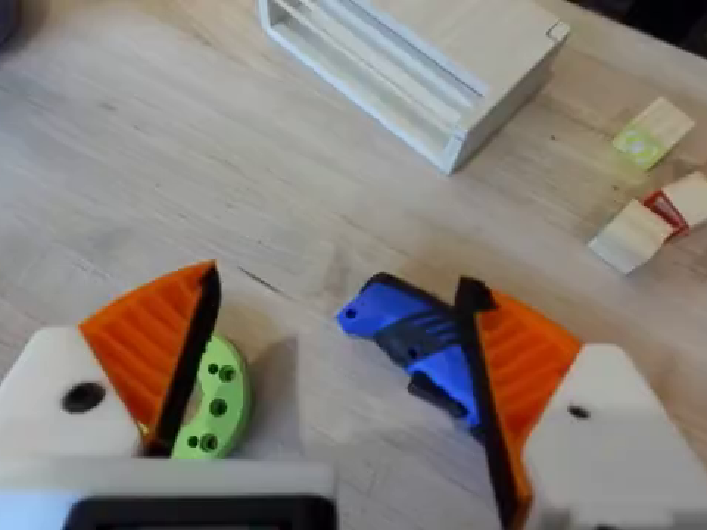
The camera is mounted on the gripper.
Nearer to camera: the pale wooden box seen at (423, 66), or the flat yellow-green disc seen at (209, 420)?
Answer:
flat yellow-green disc
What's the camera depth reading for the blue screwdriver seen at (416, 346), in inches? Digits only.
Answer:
11.8
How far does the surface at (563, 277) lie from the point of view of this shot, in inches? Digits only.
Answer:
13.8
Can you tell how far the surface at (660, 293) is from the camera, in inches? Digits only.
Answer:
13.8
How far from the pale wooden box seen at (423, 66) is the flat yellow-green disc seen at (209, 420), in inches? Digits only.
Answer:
10.1
